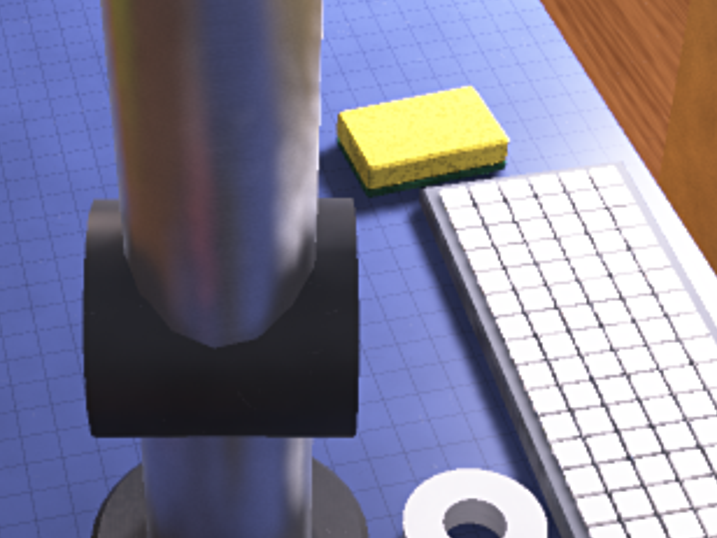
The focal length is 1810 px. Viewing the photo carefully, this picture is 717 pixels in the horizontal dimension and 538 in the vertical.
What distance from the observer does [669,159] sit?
169.4 centimetres

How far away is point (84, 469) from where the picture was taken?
3.119 feet

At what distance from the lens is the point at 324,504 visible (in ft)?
2.93

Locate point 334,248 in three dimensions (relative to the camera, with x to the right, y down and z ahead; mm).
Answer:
(-10, -9, 740)

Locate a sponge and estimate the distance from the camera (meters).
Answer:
[422, 140], 1.125 meters

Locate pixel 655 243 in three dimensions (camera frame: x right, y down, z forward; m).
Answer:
(0.173, -0.015, 1.072)

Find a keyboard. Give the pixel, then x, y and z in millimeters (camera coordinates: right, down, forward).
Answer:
[645,432], at (149, 85, 962)

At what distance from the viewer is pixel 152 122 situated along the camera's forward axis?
2.089 feet

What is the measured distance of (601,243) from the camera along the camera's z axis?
1070 millimetres

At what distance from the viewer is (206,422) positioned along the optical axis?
0.75 meters

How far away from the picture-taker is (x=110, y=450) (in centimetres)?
96.1

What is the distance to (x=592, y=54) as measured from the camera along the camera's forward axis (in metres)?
2.48
